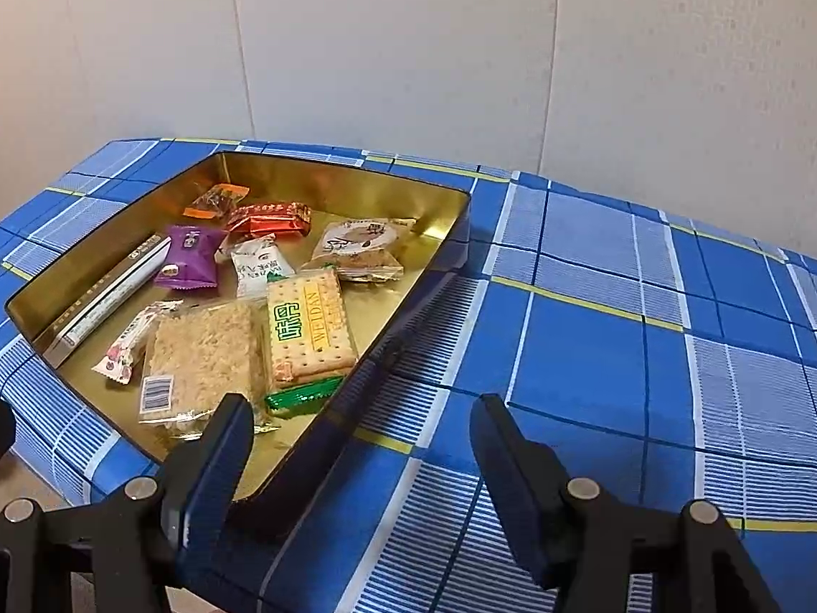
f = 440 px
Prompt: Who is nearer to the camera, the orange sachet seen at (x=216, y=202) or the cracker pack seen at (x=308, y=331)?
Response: The cracker pack.

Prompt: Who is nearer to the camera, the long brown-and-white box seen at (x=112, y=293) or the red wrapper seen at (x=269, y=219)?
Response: The long brown-and-white box.

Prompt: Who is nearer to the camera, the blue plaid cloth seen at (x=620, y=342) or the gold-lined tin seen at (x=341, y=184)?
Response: The blue plaid cloth.

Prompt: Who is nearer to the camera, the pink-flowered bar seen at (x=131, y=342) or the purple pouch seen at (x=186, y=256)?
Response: The pink-flowered bar.

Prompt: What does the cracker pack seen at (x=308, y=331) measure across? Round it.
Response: 5 centimeters.

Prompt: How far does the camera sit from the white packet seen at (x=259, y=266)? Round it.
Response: 33 centimeters.

